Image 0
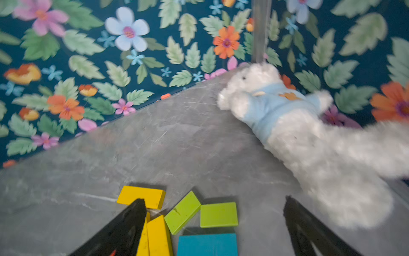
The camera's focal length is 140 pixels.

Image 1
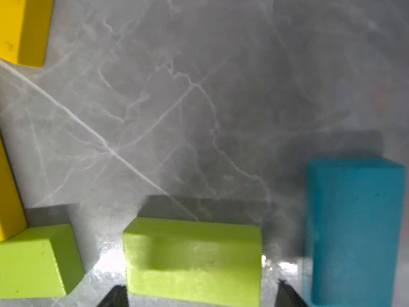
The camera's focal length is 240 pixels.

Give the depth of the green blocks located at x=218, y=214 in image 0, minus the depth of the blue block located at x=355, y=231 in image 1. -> 14.6 cm
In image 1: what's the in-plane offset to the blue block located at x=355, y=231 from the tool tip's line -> right by 6.0 cm, then up by 2.7 cm
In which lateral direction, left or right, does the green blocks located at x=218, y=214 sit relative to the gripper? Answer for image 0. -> right
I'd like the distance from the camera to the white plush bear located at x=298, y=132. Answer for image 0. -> 19.0 cm
